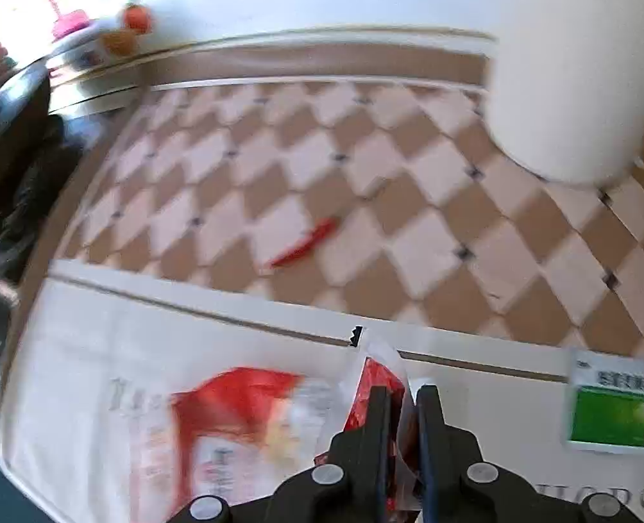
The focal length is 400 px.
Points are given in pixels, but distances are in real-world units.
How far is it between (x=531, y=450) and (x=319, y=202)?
10.24 inches

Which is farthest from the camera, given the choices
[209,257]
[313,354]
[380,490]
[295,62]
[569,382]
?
[295,62]

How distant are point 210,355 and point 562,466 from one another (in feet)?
0.88

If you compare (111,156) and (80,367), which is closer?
(80,367)

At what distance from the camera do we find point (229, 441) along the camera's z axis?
0.797 ft

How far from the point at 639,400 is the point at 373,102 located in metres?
0.37

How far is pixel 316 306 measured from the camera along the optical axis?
0.968 feet

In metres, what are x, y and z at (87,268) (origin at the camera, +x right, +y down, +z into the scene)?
(-0.260, 0.002, 0.371)

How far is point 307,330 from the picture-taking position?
0.939 feet

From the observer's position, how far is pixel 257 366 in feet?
0.92

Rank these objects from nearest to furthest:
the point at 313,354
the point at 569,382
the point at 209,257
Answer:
the point at 569,382 → the point at 313,354 → the point at 209,257

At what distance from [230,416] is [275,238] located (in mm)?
153

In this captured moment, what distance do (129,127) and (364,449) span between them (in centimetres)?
53.6

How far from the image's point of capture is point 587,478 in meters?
0.18

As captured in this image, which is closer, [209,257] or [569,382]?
[569,382]

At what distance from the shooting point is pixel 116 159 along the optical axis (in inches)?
17.67

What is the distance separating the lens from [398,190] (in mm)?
329

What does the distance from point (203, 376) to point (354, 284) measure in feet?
0.46

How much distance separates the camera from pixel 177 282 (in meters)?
0.33

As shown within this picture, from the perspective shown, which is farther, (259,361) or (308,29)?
(308,29)

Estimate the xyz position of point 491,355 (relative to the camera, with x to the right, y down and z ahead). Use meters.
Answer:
(0.113, 0.063, 0.238)

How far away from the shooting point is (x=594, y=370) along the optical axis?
21.0cm

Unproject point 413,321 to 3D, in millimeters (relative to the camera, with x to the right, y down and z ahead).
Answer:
(65, 43, 271)
